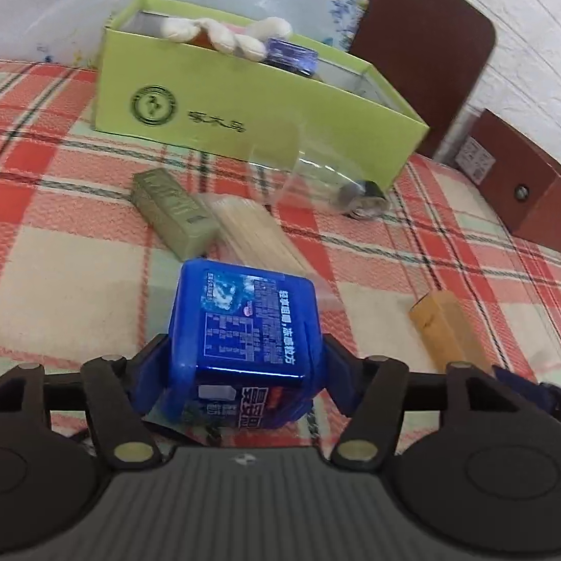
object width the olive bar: 3 cm
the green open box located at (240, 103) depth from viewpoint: 27 cm
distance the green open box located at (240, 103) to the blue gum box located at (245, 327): 20 cm
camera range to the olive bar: 21 cm
